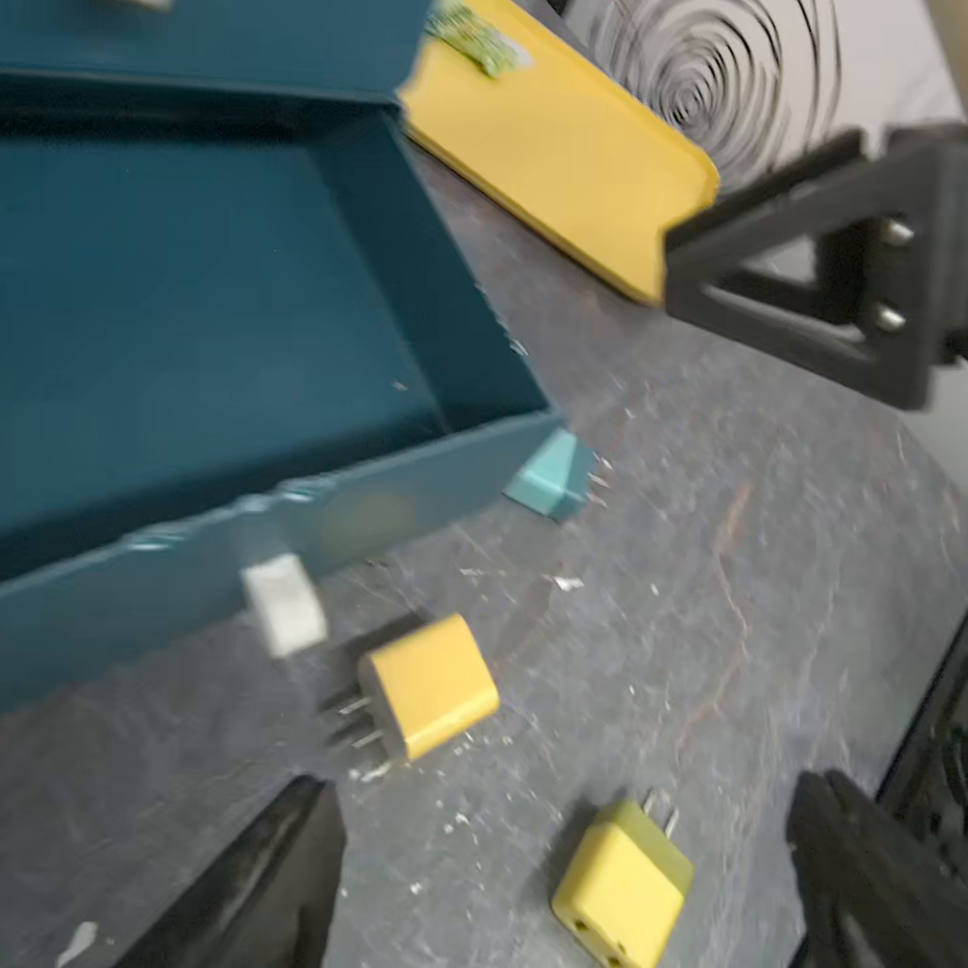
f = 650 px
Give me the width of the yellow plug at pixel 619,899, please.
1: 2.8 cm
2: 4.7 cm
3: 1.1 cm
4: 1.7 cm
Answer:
2: 4.7 cm
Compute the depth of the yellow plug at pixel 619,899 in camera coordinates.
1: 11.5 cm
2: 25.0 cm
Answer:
2: 25.0 cm
